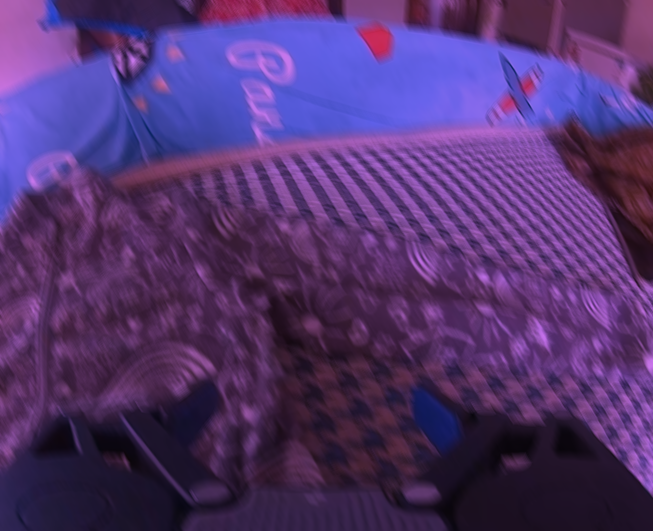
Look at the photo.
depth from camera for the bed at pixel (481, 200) Depth: 38.6 cm.
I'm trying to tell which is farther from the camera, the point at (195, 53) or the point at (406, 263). The point at (195, 53) is deeper.
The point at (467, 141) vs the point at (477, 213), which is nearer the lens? The point at (477, 213) sits closer.
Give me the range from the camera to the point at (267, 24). The depth is 39.3 cm.
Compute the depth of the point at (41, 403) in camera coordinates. Its depth is about 18.0 cm.
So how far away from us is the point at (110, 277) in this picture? 26.2 cm from the camera.
